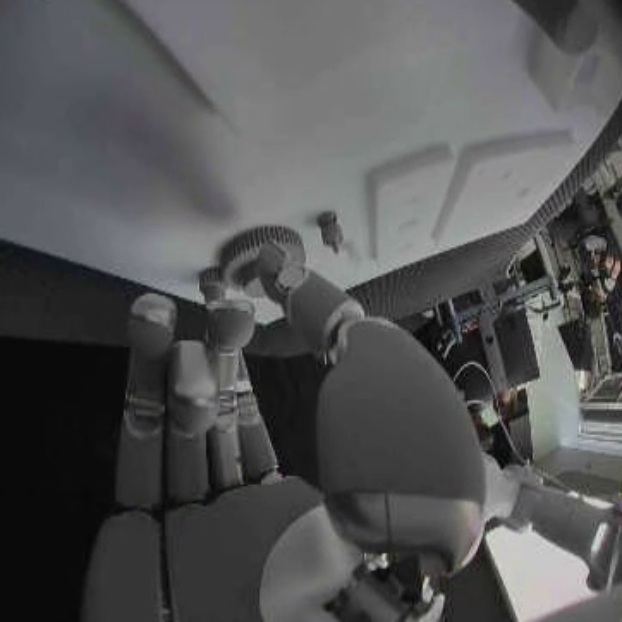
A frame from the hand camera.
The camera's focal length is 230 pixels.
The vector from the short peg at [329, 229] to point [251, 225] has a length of 4.8 centimetres.
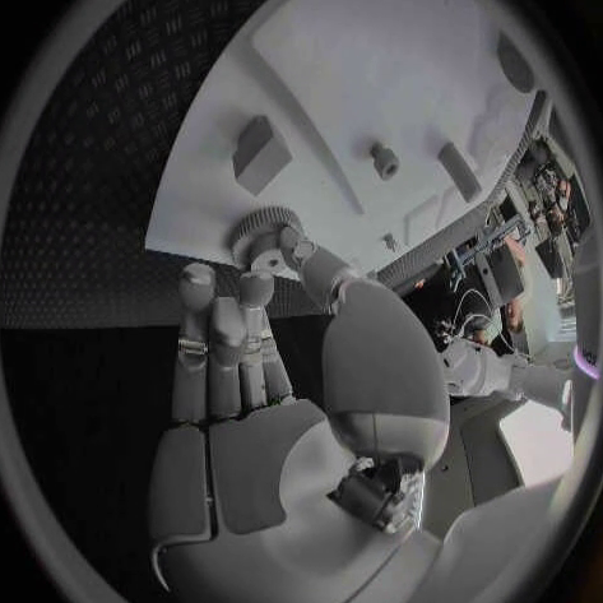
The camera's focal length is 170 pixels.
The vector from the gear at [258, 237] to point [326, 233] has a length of 7.6 centimetres.
